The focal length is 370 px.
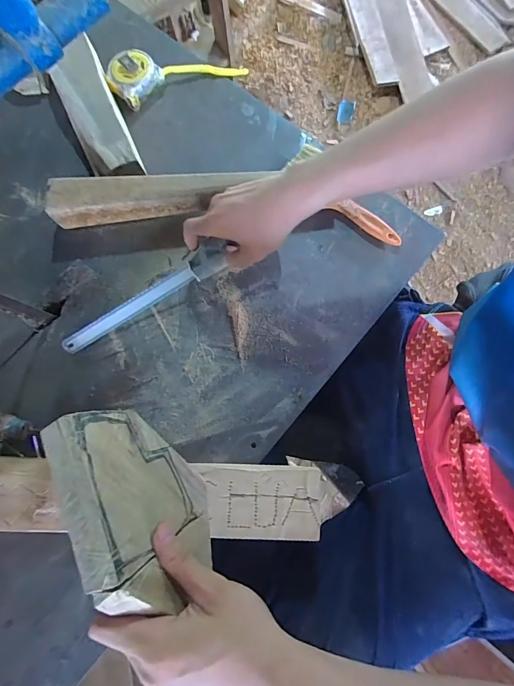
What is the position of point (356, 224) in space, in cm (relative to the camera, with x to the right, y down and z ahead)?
(13.9, -15.9, 49.3)

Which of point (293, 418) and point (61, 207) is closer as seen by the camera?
point (293, 418)

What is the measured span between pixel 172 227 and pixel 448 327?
0.38 meters

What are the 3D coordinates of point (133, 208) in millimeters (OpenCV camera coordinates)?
(-150, -168, 497)

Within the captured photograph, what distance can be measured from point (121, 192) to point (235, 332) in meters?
0.22

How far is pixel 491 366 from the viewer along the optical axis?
34.8 cm

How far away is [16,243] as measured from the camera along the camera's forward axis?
54.7 centimetres

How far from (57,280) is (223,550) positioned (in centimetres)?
39.8

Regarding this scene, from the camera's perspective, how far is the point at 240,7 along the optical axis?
1.51 meters

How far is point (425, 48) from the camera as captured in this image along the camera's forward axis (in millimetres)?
1445

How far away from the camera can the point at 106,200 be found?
1.605ft

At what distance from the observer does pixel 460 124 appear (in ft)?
1.06

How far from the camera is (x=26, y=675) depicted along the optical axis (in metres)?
0.41

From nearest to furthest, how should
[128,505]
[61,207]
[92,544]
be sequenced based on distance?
[92,544] → [128,505] → [61,207]

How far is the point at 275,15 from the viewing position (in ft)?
5.07

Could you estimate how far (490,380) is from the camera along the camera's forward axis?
13.75 inches

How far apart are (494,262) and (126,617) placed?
4.656ft

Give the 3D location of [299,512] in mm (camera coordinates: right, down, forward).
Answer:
(49, 180, 384)

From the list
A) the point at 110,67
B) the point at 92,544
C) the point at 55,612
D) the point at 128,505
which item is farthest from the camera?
the point at 110,67

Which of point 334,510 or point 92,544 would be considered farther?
point 334,510

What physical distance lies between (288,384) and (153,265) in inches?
9.39

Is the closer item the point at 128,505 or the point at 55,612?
the point at 128,505

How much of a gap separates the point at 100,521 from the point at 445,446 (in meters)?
0.34
